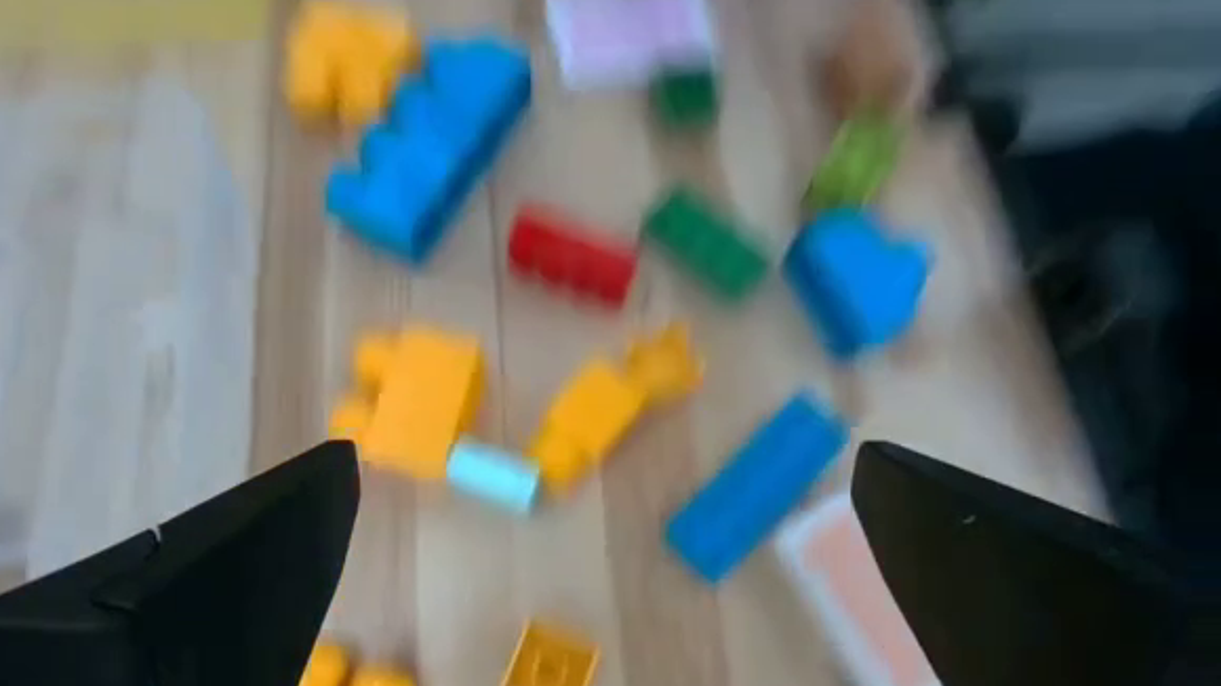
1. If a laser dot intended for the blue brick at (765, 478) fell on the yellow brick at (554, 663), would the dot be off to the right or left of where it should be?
left
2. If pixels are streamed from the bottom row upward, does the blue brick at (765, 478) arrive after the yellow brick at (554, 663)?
yes
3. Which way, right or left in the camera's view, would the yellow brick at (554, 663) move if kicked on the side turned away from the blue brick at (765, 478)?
right
